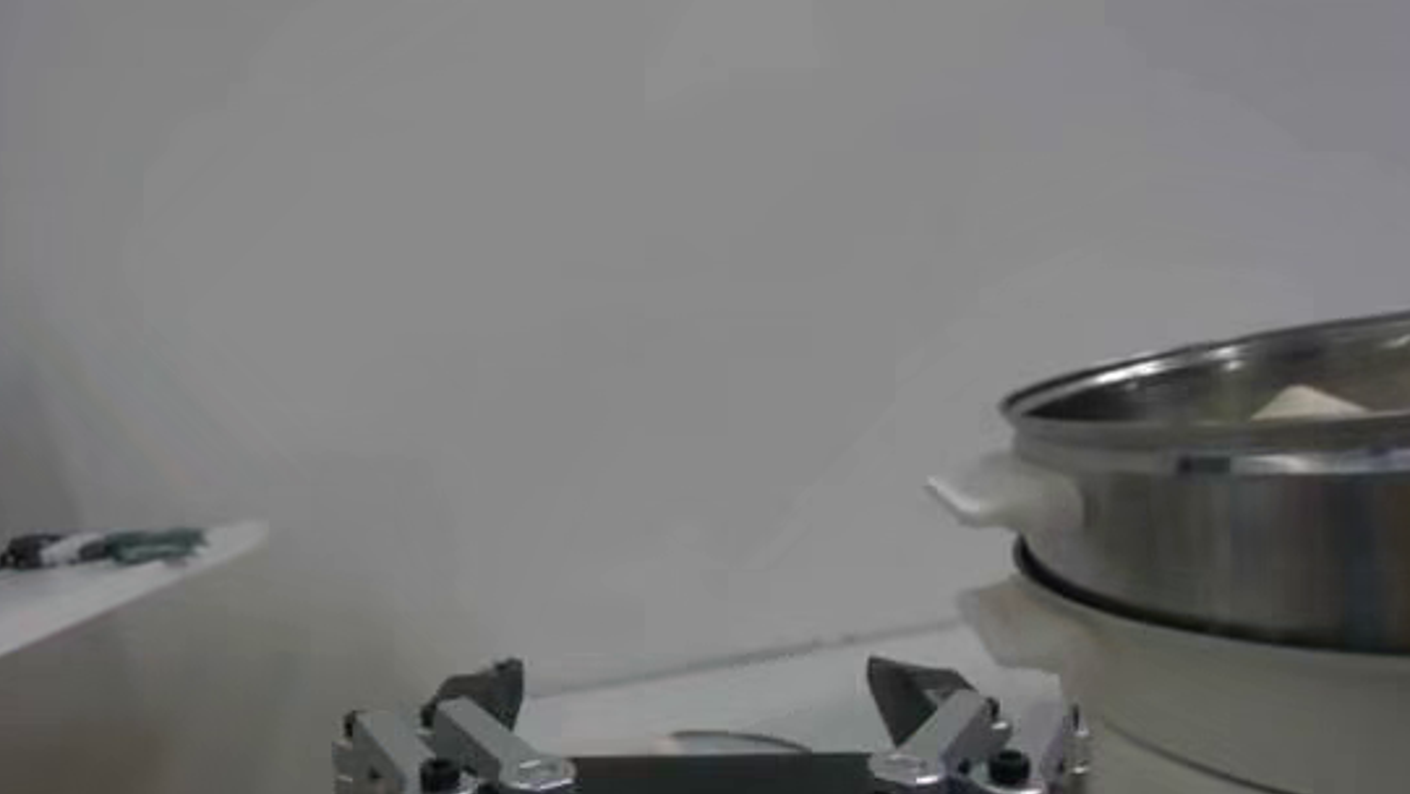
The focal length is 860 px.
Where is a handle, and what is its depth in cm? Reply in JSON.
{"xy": [1006, 492], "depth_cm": 33.7}
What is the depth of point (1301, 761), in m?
0.275
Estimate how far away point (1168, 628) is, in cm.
29.3
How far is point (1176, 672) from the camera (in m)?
0.300
